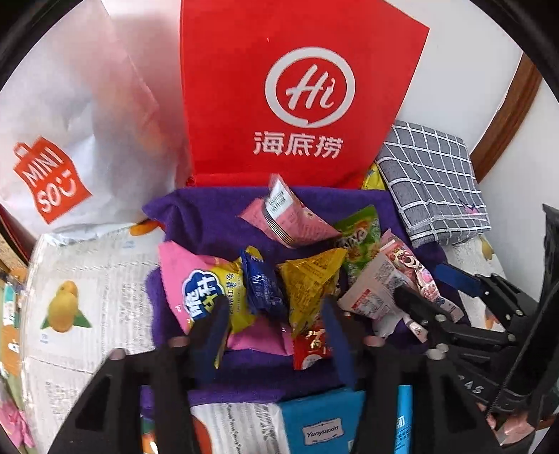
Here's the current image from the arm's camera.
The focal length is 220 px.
Need depth of the blue packet seen at (261,284) from the camera. (in cm)
~15.3 centimetres

I'd like the distance from the camera to the spot at pixel (113,249). (in cm)
~20.3 centimetres

Pick the farther one: the purple towel seen at (208,217) or the spot at pixel (225,305).
The purple towel seen at (208,217)

10 centimetres — is the spot at pixel (156,294) closer than that to the camera?
No

Say whether the spot at pixel (318,306) is located less than 10 centimetres from the camera that shot this.
No

